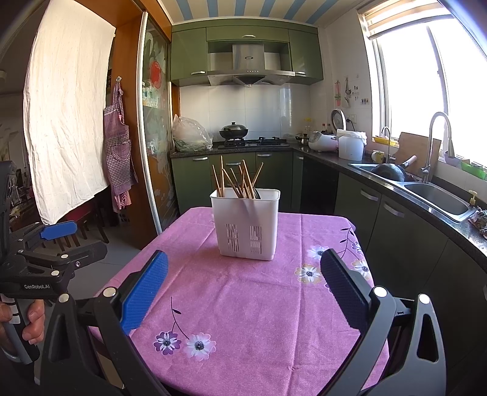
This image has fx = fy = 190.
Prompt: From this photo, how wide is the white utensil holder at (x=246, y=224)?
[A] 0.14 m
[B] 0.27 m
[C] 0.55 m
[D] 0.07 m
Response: A

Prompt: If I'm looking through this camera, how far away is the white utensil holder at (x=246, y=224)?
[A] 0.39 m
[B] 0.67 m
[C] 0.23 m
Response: A

